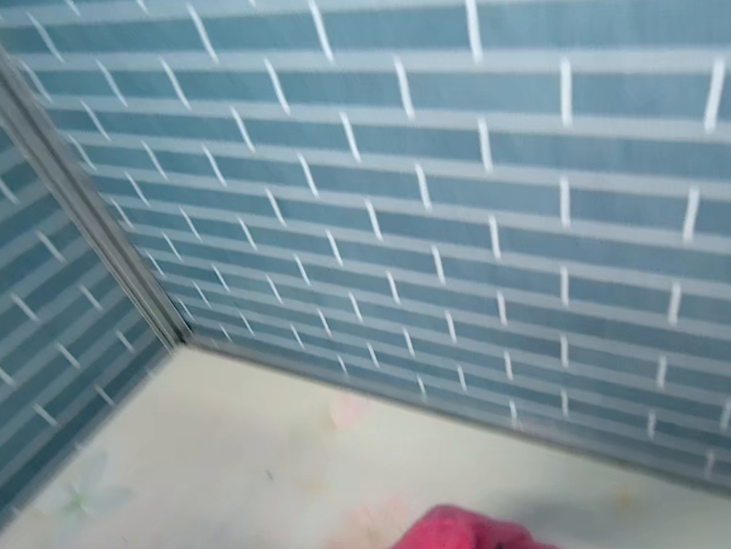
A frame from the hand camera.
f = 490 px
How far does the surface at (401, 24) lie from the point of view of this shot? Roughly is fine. 35 centimetres.
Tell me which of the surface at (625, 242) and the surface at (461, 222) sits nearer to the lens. The surface at (625, 242).
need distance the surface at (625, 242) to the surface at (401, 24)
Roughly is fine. 23 centimetres.
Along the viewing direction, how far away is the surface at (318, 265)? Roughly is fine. 59 centimetres.
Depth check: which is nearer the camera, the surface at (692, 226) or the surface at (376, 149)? The surface at (692, 226).
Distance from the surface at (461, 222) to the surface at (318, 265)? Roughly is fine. 21 centimetres.
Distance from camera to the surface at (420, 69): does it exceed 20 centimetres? Yes.
